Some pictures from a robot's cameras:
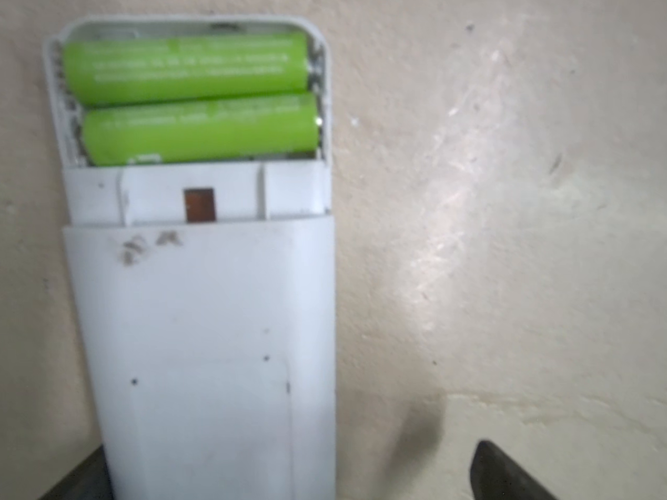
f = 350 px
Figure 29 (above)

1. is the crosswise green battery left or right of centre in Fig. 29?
left
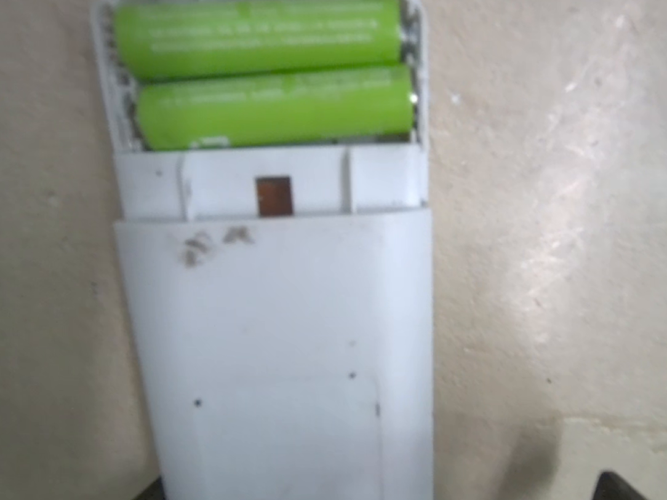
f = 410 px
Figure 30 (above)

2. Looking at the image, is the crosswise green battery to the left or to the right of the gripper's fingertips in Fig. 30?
left
